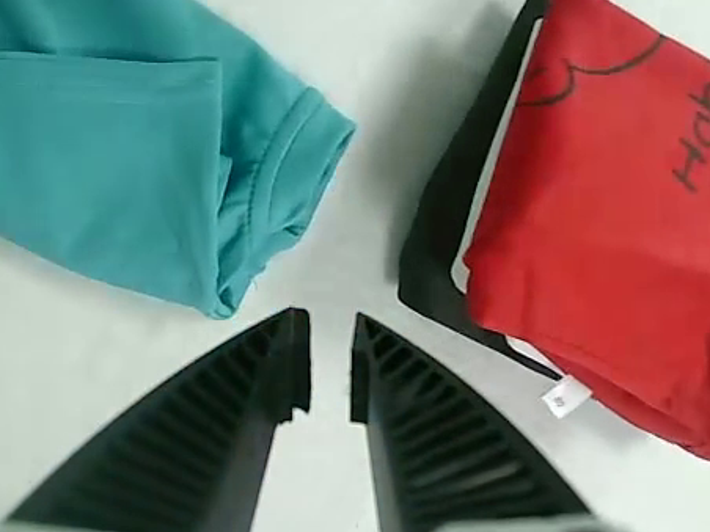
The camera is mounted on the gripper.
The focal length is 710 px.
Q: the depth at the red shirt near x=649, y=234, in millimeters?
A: Around 254 millimetres.
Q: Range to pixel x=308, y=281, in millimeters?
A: Around 309 millimetres.
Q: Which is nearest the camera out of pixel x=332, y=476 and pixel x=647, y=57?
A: Pixel x=647, y=57.
